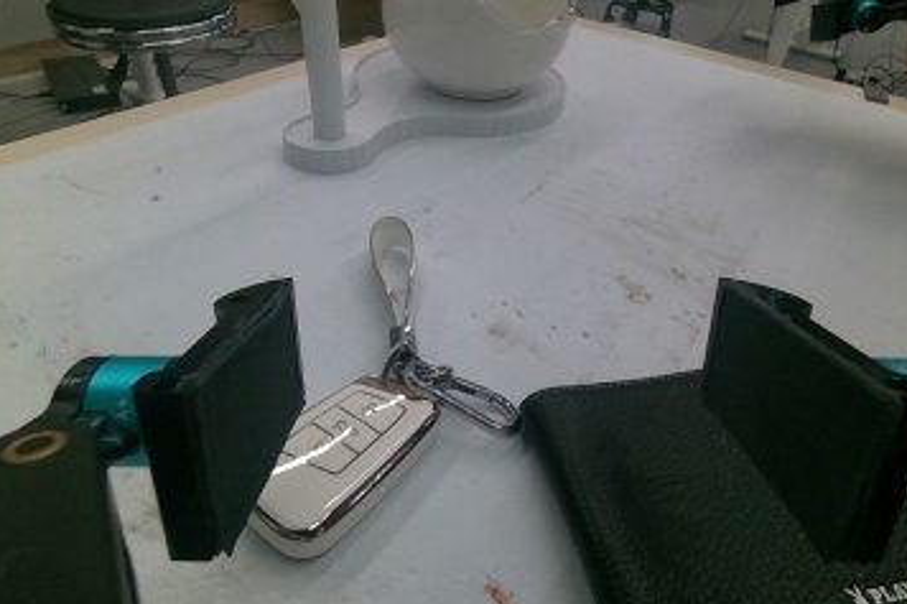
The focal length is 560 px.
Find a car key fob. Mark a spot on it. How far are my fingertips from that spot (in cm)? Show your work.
Where the fingertips would meet: pixel (500, 342), depth ~ 11.4 cm
Car key fob: pixel (360, 437), depth ~ 17.8 cm
Forward = object depth - fingertip depth = 17.8 - 11.4 = 6.4 cm
Right of the fingertips ~ -3.9 cm
Down from the fingertips ~ 3.5 cm
Total distance = sqrt(forward**2 + right**2 + down**2) = sqrt(6.4**2 + (-3.9)**2 + 3.5**2) = 8.3 cm
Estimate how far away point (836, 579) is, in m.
0.155
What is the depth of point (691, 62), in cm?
55.2
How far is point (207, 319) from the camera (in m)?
0.233
